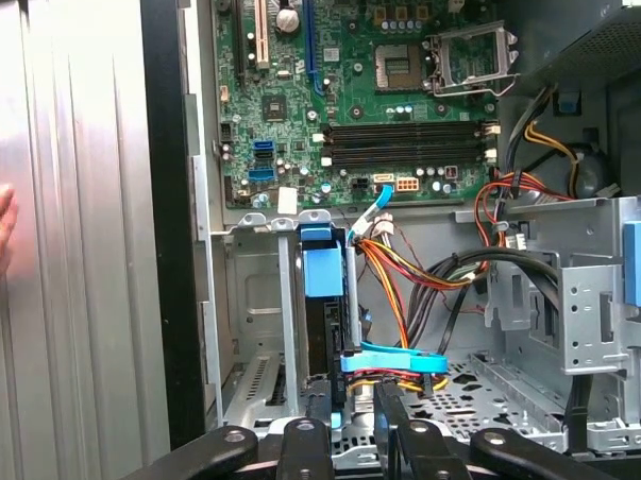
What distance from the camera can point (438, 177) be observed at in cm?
37.4

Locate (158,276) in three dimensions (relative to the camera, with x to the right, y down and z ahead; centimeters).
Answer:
(-8.2, 1.9, 21.3)

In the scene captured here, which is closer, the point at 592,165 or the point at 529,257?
the point at 529,257

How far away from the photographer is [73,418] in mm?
389

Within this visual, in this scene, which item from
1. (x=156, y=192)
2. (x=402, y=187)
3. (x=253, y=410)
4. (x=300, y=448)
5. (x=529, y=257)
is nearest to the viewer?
(x=300, y=448)

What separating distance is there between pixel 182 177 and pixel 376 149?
0.665 feet

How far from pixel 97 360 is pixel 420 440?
1.224ft

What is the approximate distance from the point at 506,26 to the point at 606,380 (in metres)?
0.294

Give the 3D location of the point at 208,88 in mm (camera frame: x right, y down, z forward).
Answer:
(-91, -124, 345)

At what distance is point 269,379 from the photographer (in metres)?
0.318

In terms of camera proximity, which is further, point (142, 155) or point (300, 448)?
point (142, 155)

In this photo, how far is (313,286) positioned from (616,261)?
17.1 cm

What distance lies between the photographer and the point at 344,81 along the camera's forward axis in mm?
373

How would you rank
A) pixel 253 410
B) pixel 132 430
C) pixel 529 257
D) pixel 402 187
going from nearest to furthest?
pixel 253 410 < pixel 529 257 < pixel 402 187 < pixel 132 430

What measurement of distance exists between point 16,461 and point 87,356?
0.386 feet

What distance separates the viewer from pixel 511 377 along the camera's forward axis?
34.4cm

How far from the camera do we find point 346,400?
234 mm

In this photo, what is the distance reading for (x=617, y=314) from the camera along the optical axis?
9.11 inches

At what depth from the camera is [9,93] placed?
38.2 cm

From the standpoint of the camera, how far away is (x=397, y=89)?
371mm

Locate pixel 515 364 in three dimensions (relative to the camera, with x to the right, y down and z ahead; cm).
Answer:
(17.2, 11.0, 36.7)

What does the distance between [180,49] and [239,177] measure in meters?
0.165

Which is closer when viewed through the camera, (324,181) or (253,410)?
(253,410)
